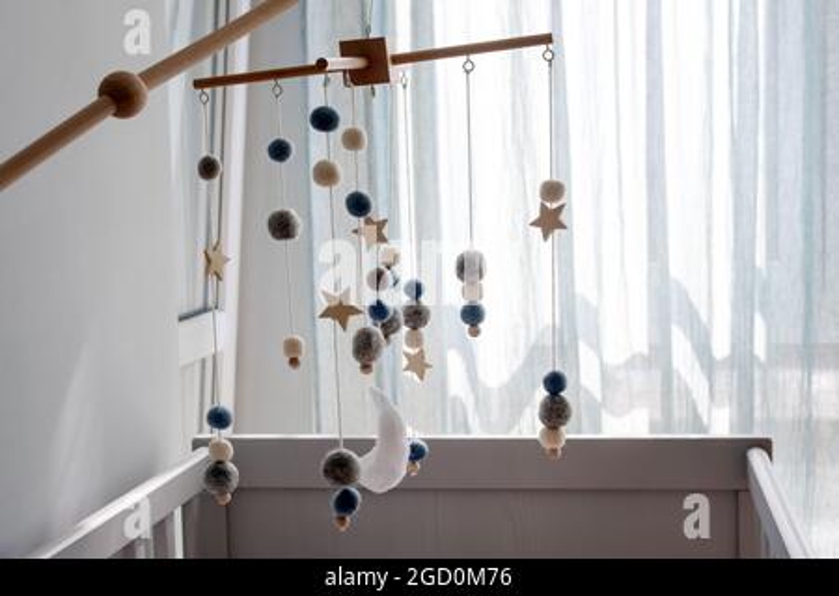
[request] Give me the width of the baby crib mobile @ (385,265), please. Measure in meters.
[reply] 0.306 m
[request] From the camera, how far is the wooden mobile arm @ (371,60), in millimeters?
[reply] 1353 mm
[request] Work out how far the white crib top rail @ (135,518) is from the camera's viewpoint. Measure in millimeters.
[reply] 1564 mm
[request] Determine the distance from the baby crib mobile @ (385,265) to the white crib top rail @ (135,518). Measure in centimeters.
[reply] 33.9 cm
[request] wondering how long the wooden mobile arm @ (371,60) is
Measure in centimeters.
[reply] 29.6 cm
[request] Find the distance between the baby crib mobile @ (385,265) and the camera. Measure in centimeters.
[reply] 152.7 cm
